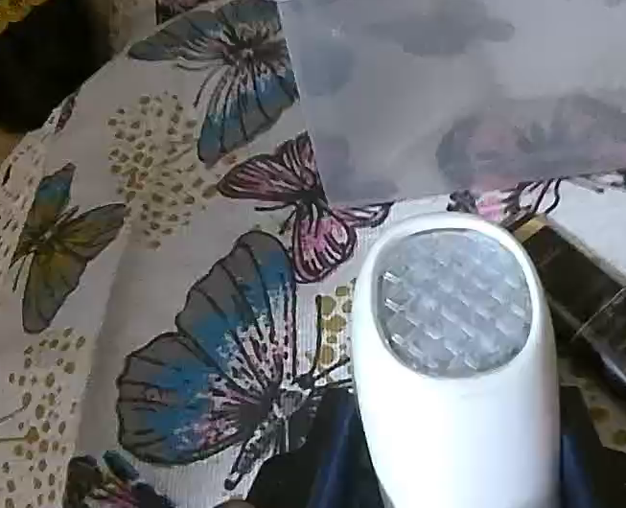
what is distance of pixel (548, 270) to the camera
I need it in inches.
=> Approximately 5.2 inches.
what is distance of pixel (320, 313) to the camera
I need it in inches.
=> Approximately 5.8 inches.
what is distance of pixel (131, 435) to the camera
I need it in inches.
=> Approximately 5.2 inches.
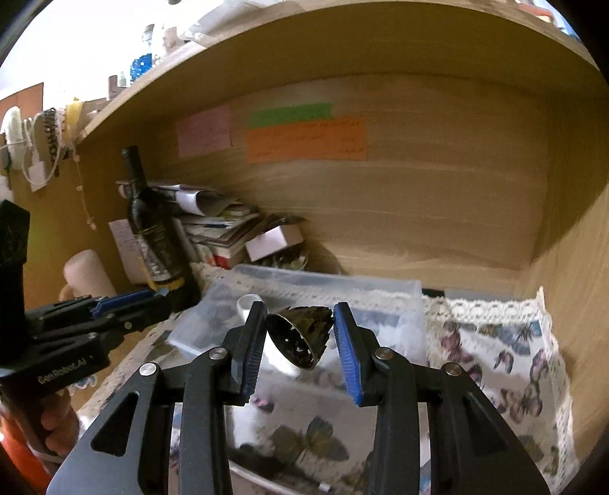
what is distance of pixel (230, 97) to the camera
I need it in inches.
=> Approximately 12.9 inches.
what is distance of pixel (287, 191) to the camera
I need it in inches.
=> Approximately 15.4 inches.
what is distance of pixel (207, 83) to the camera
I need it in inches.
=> Approximately 8.1 inches.
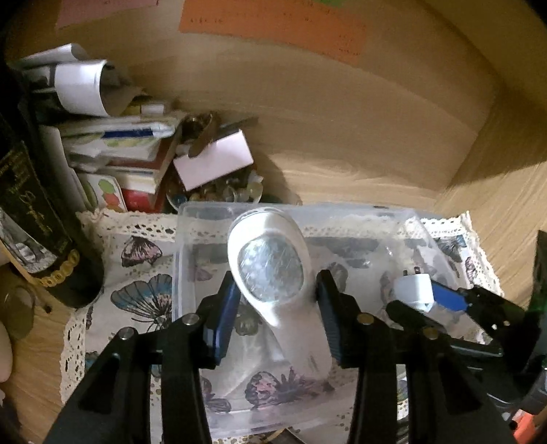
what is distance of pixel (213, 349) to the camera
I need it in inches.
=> Approximately 2.6 inches.
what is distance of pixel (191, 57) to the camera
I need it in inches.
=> Approximately 7.0 inches.
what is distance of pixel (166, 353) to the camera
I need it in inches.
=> Approximately 2.1 inches.
